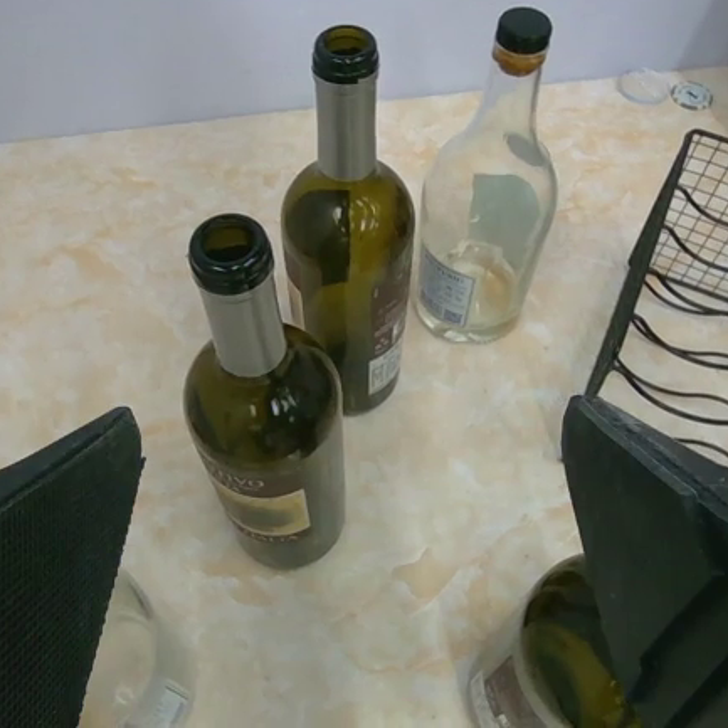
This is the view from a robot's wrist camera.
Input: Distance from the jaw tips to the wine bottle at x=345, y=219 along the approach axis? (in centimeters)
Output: 20.1 cm.
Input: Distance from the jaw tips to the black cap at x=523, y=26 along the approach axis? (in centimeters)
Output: 28.0 cm.
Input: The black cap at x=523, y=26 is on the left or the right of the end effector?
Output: Right.
